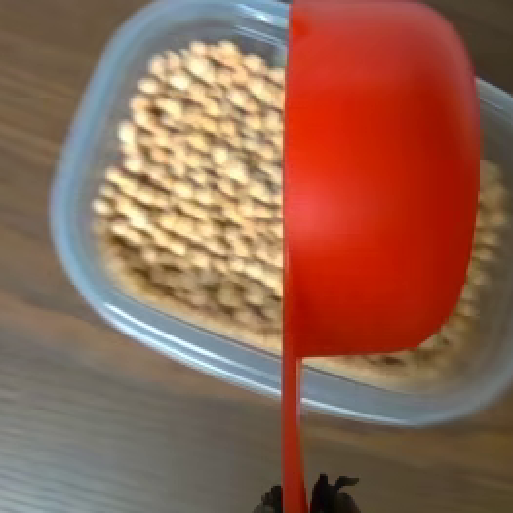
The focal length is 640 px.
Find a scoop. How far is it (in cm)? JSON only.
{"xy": [381, 100], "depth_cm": 8.9}
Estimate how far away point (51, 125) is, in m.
0.265
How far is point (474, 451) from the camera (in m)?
0.279
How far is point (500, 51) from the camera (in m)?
0.290
